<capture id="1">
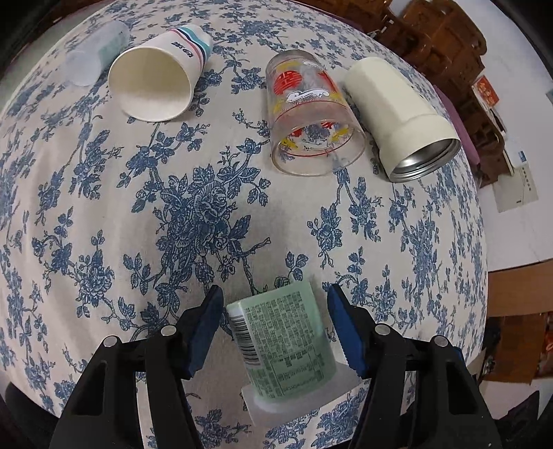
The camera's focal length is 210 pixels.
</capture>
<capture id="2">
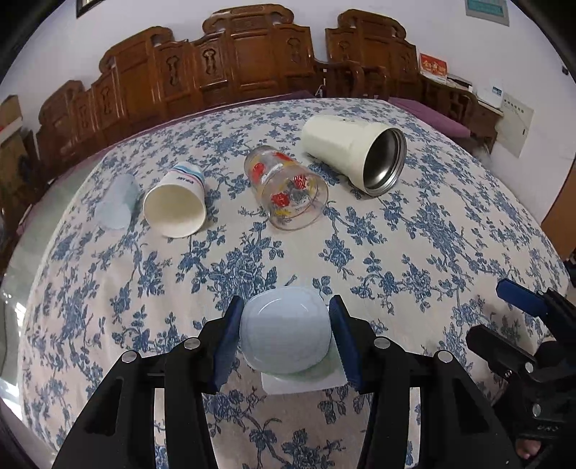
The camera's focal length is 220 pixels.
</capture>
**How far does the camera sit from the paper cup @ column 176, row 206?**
21.4 centimetres

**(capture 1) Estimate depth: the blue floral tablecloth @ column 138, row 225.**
11.8 centimetres

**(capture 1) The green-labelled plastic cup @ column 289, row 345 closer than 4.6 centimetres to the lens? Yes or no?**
no

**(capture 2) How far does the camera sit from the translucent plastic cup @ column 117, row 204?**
23.3 centimetres

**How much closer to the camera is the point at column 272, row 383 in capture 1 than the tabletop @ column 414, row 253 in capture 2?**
12.5 centimetres

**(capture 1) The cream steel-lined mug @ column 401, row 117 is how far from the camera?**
14.2 centimetres

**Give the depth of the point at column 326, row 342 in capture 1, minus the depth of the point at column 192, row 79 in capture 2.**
-81.9 centimetres

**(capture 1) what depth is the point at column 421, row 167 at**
19.7 centimetres

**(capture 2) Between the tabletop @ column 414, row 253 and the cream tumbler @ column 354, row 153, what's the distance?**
12.4 centimetres

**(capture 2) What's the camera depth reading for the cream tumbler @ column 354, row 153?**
22.0 centimetres

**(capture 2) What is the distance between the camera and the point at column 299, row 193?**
25.1 centimetres

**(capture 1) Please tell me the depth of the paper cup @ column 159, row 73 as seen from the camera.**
9.6 centimetres

